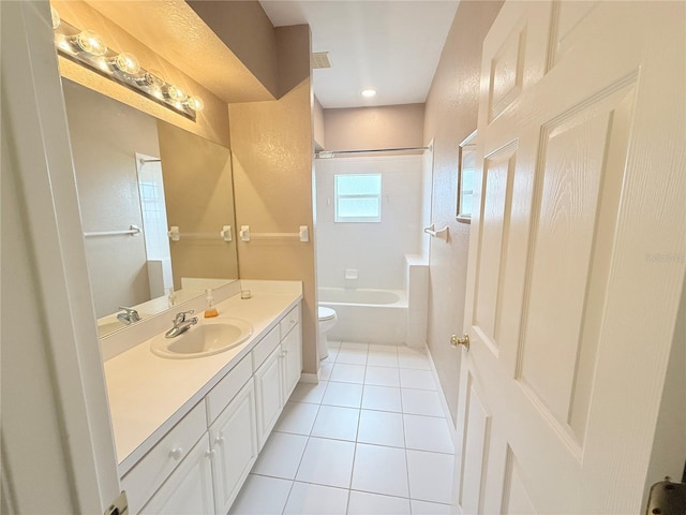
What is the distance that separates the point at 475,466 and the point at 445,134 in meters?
2.05

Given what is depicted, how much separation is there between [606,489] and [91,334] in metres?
0.77

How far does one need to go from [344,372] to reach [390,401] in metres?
0.53

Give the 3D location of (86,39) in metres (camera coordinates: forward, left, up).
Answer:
(1.05, 0.96, 0.82)

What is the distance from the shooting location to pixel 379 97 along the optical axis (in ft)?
10.1

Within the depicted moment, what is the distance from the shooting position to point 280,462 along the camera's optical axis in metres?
1.62

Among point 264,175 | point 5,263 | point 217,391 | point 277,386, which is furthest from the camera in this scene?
point 264,175

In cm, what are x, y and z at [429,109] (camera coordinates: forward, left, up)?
(289, -89, 152)

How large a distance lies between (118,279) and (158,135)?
0.77 metres

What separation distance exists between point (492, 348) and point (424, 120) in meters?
3.02

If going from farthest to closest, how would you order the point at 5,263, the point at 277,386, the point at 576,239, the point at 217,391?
1. the point at 277,386
2. the point at 217,391
3. the point at 576,239
4. the point at 5,263

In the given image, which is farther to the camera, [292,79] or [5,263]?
[292,79]

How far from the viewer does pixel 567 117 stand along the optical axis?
1.72 ft

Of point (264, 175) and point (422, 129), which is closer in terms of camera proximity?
point (264, 175)

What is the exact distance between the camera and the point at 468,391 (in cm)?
107

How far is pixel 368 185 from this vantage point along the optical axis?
3.63m

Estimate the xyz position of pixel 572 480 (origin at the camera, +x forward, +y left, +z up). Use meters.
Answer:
(0.48, -0.39, -0.38)

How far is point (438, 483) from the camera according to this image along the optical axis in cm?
149

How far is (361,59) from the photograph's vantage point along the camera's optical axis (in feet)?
7.53

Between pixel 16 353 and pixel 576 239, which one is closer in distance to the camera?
pixel 16 353

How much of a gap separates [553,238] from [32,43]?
834 millimetres

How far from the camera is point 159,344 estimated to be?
4.28 ft

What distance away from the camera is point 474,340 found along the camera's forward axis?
100 cm
